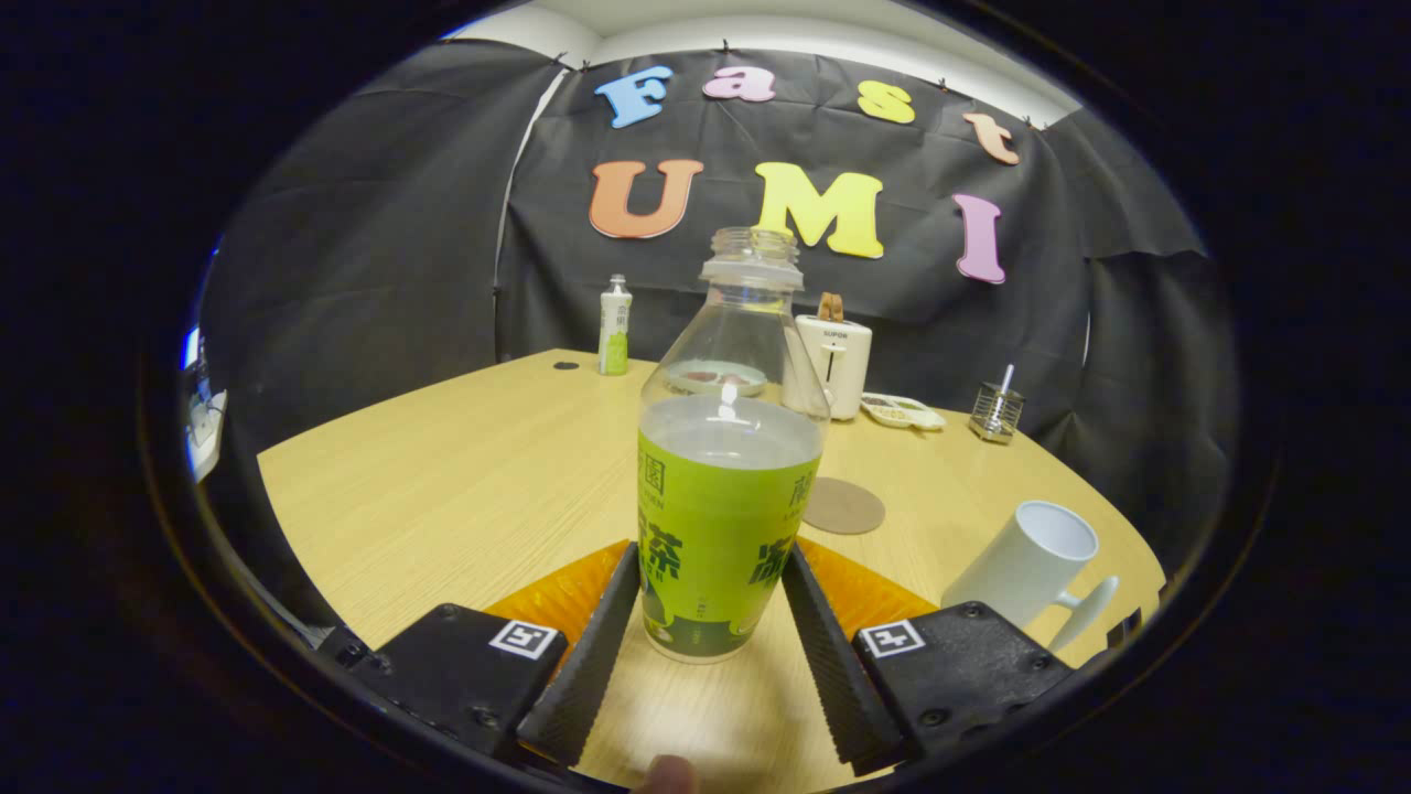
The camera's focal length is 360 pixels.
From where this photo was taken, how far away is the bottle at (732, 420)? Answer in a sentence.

The bottle at (732, 420) appears at a camera distance of 9.4 centimeters.

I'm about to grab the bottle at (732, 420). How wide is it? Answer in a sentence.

The real-world width of the bottle at (732, 420) is close to 5.4 centimeters.

